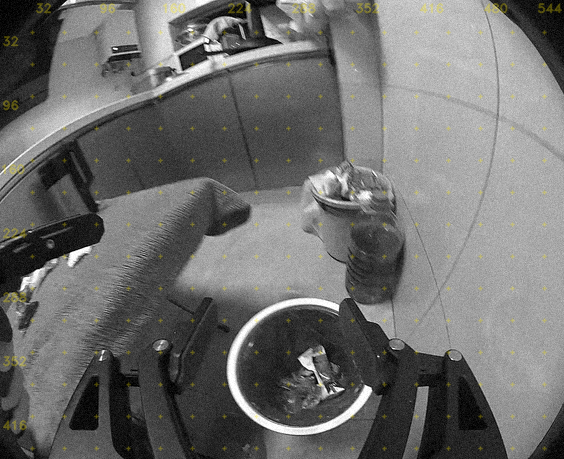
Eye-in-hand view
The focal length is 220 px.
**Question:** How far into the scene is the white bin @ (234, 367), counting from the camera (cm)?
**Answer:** 31.9

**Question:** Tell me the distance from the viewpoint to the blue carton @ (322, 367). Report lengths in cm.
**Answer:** 42.1

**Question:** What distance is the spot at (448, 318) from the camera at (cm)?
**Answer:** 25.1

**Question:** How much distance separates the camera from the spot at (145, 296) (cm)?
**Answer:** 24.3

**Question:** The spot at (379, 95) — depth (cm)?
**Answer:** 54.9

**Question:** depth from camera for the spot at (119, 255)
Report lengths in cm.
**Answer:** 26.4

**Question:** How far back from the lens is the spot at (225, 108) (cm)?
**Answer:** 84.6

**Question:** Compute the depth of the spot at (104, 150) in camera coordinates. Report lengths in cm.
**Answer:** 61.6

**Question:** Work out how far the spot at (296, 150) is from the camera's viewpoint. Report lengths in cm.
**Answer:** 94.0

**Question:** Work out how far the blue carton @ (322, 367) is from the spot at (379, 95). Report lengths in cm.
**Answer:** 83.3

